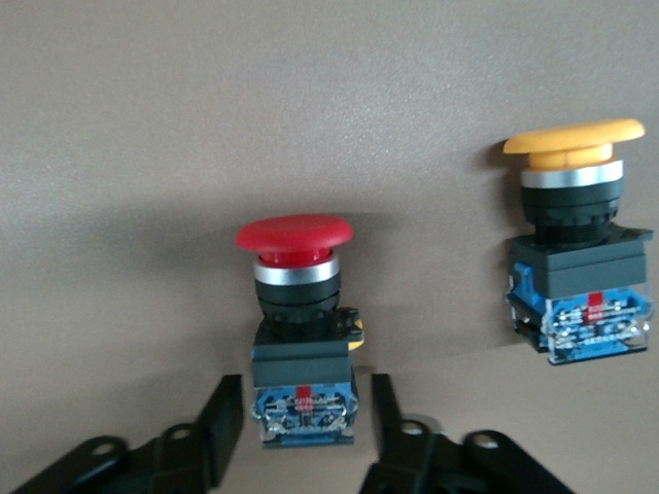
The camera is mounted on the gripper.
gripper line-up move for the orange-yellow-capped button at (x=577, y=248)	Right 0.089 meters, up 0.064 meters.
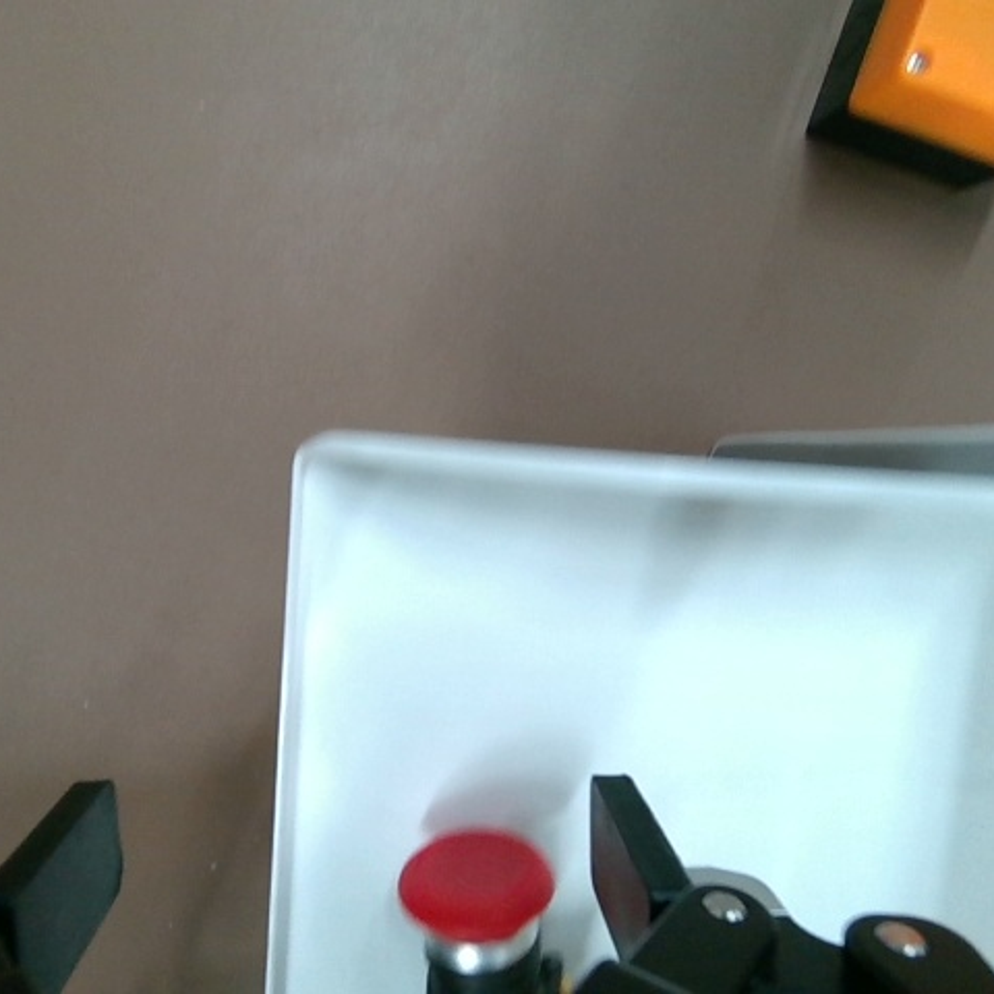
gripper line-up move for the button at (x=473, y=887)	Right 0.027 meters, down 0.038 meters.
